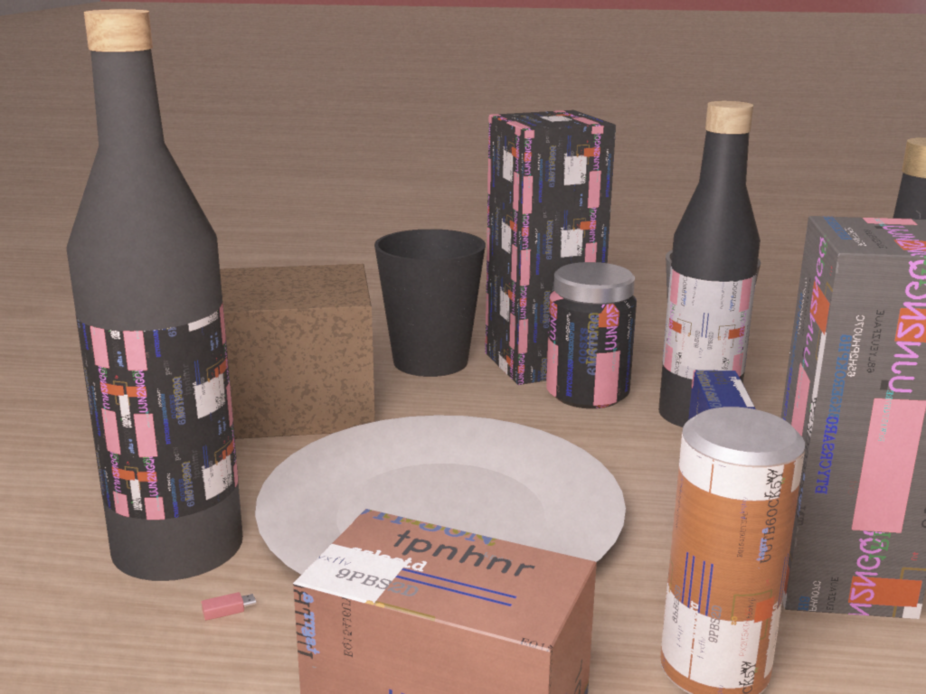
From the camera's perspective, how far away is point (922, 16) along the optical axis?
451.3 centimetres

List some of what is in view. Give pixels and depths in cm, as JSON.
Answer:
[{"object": "plate", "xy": [442, 486], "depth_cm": 66.5}, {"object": "bottle", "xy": [712, 265], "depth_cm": 70.5}]

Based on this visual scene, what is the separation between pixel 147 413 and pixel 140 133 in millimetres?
143

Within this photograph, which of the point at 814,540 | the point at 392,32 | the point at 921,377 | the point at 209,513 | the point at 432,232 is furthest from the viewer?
the point at 392,32

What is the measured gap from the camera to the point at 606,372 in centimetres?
76.8

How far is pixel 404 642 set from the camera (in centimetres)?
43.1

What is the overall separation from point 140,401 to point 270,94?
72.68 inches

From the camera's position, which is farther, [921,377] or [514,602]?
[921,377]

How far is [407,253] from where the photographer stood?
0.867 meters

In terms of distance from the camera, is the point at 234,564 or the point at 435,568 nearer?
the point at 435,568

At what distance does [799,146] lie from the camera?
1.750 metres

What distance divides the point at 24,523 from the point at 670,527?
1.298 ft

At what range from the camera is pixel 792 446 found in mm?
442

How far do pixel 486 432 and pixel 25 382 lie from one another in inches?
15.10

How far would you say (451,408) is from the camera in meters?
0.783

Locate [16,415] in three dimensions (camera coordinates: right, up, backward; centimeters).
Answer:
(-33.4, -5.1, -76.7)

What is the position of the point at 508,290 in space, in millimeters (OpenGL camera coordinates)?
(36, 45, -815)

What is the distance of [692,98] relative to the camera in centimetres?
224.4
